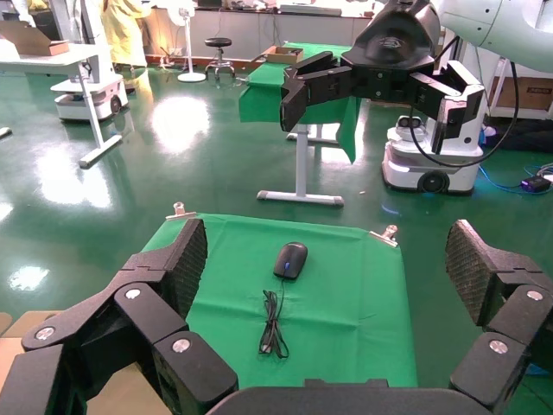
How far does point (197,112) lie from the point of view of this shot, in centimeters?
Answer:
384
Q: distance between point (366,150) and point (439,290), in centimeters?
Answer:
154
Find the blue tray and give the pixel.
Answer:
No blue tray visible
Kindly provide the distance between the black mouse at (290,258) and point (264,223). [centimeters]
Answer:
18
